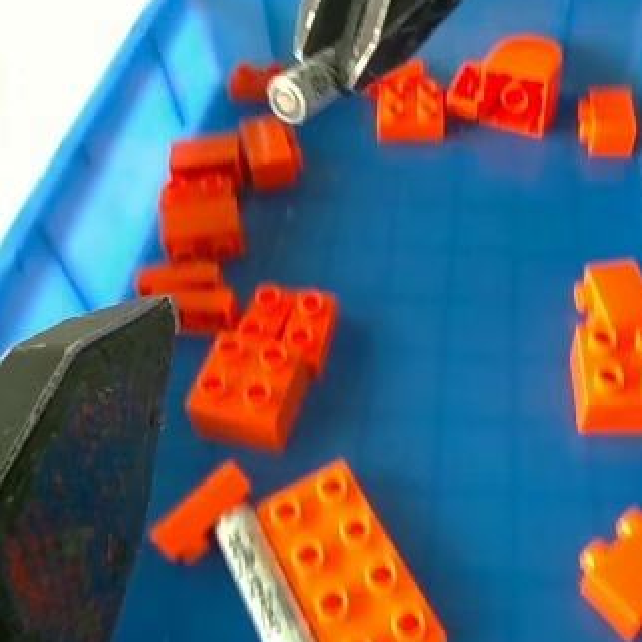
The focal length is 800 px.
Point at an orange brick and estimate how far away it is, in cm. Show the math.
Location: (354, 568)
Opposite edges: (301, 608), (398, 552)
Apparent size = √((398 − 301)² + (608 − 552)²) = 112 px
Physical size ≈ 3.0 cm
Depth = focal length × physical size / apparent size = 800 × 3.0 / 112 = 21.4 cm
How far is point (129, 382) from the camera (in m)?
0.083
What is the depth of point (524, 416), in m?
0.258
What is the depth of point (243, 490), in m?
0.235
